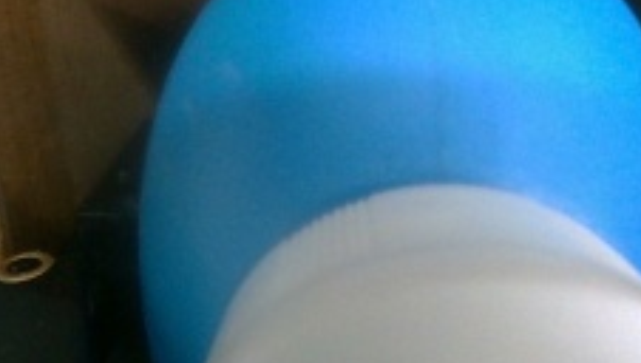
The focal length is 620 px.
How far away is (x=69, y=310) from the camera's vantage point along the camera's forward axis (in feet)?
0.243

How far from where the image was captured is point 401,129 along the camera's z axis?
6.8 cm

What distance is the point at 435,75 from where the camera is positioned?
6.8 centimetres

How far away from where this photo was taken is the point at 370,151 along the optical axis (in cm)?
6.9

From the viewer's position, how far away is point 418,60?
68mm

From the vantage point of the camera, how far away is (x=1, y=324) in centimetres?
7.1

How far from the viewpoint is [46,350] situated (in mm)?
69

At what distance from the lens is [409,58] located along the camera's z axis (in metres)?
0.068
